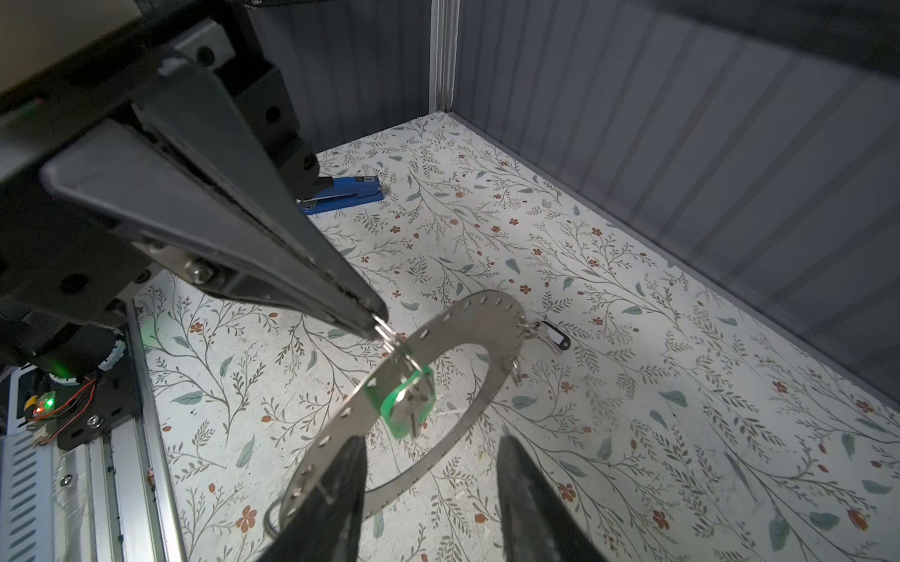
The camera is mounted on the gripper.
the green-tag key at (404, 398) range from camera - 10.4 centimeters.
lateral move to align with the green-tag key at (404, 398) - 0.8 centimeters left.
